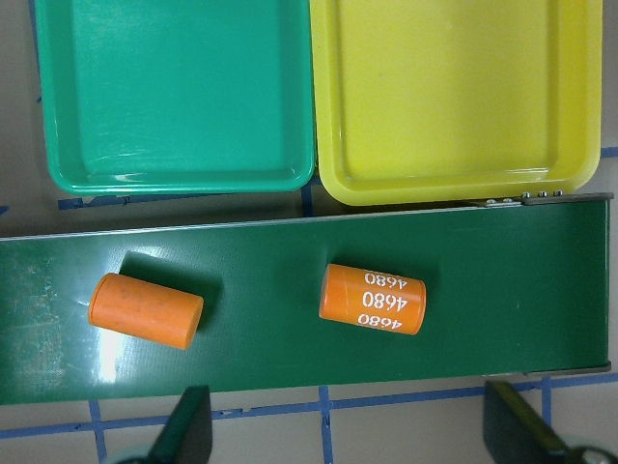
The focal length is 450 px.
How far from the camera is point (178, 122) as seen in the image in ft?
1.444

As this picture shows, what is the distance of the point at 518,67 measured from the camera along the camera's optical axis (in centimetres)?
43.4

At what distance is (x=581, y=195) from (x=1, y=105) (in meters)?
0.547

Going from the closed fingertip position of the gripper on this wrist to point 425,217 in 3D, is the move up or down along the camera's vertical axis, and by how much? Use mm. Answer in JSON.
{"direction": "up", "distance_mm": 71}

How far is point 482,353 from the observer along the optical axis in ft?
1.310

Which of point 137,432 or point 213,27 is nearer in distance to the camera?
point 213,27

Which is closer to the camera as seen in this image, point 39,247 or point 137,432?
point 39,247

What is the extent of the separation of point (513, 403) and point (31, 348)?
0.415 meters

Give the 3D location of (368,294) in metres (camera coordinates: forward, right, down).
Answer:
(0.369, 0.047, 0.051)

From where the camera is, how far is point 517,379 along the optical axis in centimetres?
47.6

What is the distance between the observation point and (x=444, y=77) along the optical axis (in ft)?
1.430

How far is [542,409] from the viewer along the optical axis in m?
0.481

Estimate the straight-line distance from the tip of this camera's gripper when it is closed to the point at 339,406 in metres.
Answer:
0.343

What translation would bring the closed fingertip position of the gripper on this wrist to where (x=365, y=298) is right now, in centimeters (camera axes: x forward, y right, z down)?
(20.8, 3.3, -0.3)

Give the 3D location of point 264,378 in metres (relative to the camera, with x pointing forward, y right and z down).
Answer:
(0.403, -0.042, 0.131)

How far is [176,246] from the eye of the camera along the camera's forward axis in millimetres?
389

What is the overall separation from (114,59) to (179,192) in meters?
0.145

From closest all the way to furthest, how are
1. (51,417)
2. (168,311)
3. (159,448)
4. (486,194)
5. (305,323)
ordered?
(159,448), (168,311), (305,323), (486,194), (51,417)

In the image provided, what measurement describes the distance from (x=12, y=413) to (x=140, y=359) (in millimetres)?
203

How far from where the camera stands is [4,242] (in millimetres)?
387

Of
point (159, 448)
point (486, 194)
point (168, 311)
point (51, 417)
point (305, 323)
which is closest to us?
point (159, 448)

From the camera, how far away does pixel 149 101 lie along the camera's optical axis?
43.7 cm

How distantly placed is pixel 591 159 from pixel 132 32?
1.479 feet

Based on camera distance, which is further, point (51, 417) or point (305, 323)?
point (51, 417)

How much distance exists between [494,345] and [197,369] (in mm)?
266

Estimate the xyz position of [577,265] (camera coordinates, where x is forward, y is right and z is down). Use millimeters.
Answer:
(390, 232, 29)

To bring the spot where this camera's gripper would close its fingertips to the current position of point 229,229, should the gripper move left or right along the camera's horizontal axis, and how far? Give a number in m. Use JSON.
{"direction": "left", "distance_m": 0.082}
